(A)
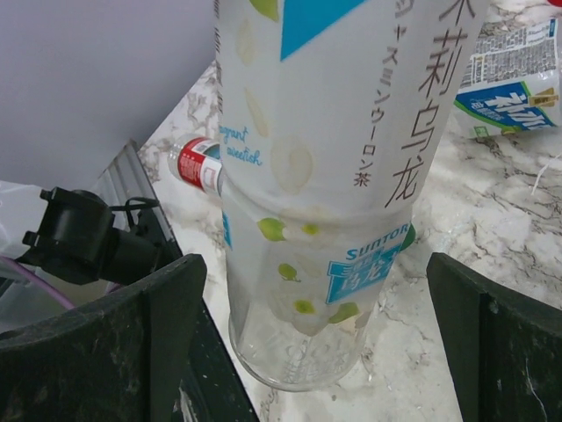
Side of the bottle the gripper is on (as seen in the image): left
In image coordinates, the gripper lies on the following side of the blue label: left.
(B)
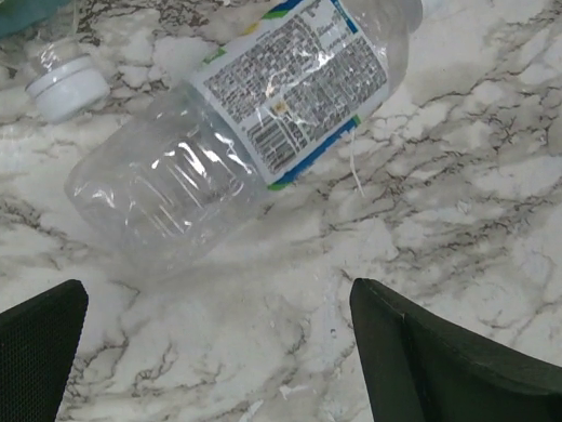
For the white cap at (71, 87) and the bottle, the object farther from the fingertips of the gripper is the white cap.
